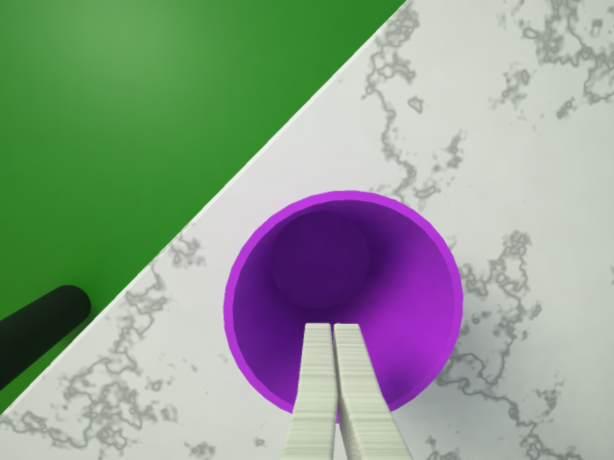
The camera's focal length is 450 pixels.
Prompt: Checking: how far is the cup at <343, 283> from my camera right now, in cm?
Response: 22.5

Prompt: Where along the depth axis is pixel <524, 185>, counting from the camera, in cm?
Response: 22.9

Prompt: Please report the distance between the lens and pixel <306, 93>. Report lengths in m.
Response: 0.929

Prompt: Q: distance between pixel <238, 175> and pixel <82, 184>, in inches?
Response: 32.5

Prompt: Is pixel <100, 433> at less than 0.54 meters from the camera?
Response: Yep

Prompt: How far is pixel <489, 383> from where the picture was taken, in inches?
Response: 9.6

